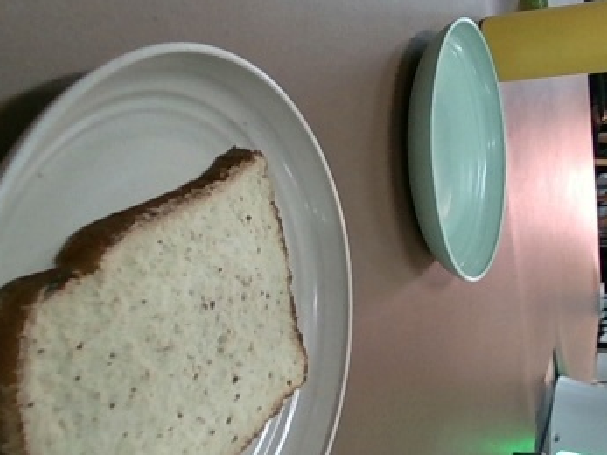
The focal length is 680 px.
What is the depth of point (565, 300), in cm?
111.7
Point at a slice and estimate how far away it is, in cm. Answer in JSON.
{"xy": [147, 356], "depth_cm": 21.4}
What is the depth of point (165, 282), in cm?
22.3
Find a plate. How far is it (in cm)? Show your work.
Position in the image: (453, 140)
Opposite edges: (456, 21), (456, 275)
Span in the image = 275 - 21 = 254 px
True span ≈ 18.9 cm
Depth = focal length · true span / span in the image = 680 · 18.9 / 254 = 50.6 cm
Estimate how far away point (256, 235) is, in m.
0.27
